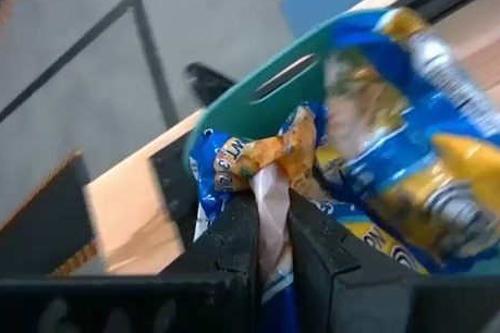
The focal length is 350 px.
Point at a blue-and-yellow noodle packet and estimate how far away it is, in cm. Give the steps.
Pixel: (448, 173)
Endpoints: (361, 200), (468, 77)
Size in the image = √((468 − 361)² + (200 − 77)²) = 163 px
Physical size ≈ 5.9 cm
Distance from the camera = focal length × physical size ÷ size in the image = 350 × 5.9 ÷ 163 = 12.7 cm
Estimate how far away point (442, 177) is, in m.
0.12
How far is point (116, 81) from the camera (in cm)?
162.4
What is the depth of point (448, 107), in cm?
12.6
